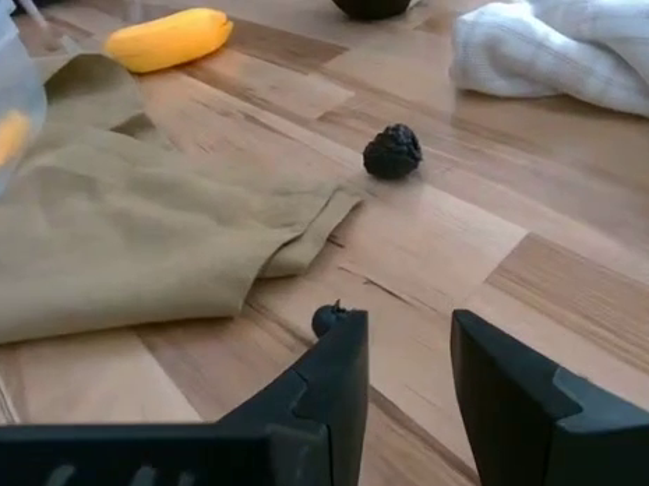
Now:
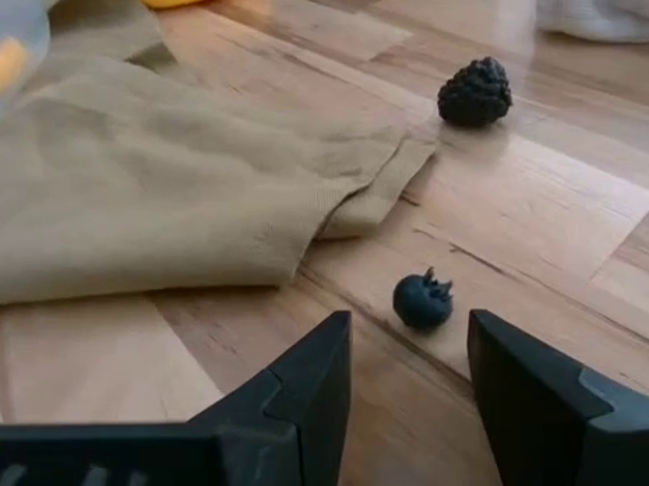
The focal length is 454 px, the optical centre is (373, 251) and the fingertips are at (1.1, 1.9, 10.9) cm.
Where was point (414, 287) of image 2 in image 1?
[326, 314]
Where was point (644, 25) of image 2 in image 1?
[533, 85]
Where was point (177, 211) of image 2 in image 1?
[154, 260]
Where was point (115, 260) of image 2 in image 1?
[104, 303]
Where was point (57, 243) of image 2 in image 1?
[59, 291]
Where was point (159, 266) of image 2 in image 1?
[139, 306]
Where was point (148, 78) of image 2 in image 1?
[131, 145]
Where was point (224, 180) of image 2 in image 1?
[191, 233]
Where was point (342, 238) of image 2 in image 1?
[281, 276]
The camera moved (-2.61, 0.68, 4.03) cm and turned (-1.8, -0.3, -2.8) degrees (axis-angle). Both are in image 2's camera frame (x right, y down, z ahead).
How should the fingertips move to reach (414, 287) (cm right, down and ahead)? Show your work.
Match in image 1: (326, 314)
Lens distortion: small
Without the rotation = (326, 314) rotated by (1.8, 0.3, 2.8) degrees = (326, 297)
Disparity in x = 326 - 414 = -88 px
Pixels from centre = 326 - 373 = -47 px
Depth = (focal length * move right - pixels from centre * move ahead) / disparity = (454 * (-2.61) - (-47) * 4.03) / (-88) = (-1184.94 - (-189.41)) / (-88) = -995.53 / (-88) = 11.3 cm
Right of the camera = (x - centre x) * depth / focal length = (414 - 373) * 11.3 / 454 = 1.0 cm
Down from the camera = (y - centre y) * depth / focal length = (287 - 251) * 11.3 / 454 = 0.9 cm
Offset = (right, down, depth) - fingertips = (1.0, 0.9, 11.3) - (1.1, 1.9, 10.9) = (-0.1, -1.0, 0.4) cm
If I closed now, would that point be between the fingertips? maybe
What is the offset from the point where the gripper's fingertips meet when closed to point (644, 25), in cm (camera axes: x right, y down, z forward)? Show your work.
Match in image 1: (533, 85)
Lens distortion: small
Without the rotation = (533, 85) rotated by (1.8, 0.3, 2.8) degrees = (546, 77)
Disparity in x = 546 - 644 = -98 px
Pixels from centre = 546 - 373 = 173 px
Depth = (focal length * move right - pixels from centre * move ahead) / disparity = (454 * (-2.61) - 173 * 4.03) / (-98) = (-1184.94 - 697.19) / (-98) = -1882.13 / (-98) = 19.2 cm
Right of the camera: about 11.6 cm
Down from the camera: about -9.7 cm
Offset = (right, down, depth) - fingertips = (11.6, -9.7, 19.2) - (1.1, 1.9, 10.9) = (10.5, -11.6, 8.3) cm
If I closed now, would that point be between the fingertips? no
